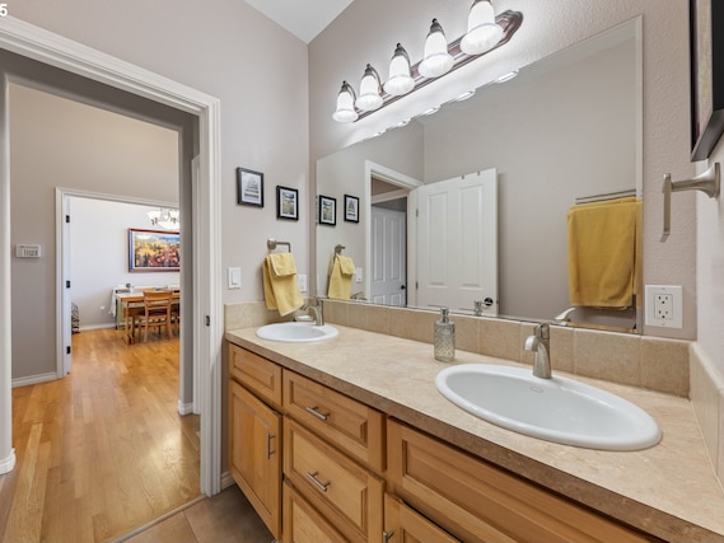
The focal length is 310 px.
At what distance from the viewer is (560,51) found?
3.47 ft

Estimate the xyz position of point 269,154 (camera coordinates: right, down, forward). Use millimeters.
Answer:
(-568, -712, 1864)

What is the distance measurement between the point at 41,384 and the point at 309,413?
11.7 ft

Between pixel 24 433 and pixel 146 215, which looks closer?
pixel 24 433

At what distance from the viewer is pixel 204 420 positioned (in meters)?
1.63

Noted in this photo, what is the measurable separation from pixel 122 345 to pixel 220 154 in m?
4.41

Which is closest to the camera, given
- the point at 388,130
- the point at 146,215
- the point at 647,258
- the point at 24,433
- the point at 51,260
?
the point at 647,258

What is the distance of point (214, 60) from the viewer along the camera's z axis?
164 cm

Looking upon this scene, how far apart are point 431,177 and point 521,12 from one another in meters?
0.64

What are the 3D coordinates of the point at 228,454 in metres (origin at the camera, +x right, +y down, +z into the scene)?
(-0.72, 0.98, 1.64)

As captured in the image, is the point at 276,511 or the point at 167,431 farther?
the point at 167,431

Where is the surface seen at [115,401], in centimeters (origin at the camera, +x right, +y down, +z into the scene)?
(-215, 113, 264)

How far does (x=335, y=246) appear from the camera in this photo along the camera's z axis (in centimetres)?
197

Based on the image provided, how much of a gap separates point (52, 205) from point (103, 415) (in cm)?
234

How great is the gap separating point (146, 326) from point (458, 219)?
17.2 feet

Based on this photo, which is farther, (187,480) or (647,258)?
(187,480)

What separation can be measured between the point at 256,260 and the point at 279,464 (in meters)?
1.07

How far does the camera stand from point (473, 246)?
51.7 inches

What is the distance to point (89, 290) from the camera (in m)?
5.76

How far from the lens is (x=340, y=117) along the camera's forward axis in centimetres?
176

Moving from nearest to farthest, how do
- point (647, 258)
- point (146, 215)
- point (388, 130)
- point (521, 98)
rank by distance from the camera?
point (647, 258), point (521, 98), point (388, 130), point (146, 215)

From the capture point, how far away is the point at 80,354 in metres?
4.06

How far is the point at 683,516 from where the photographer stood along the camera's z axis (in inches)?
16.6
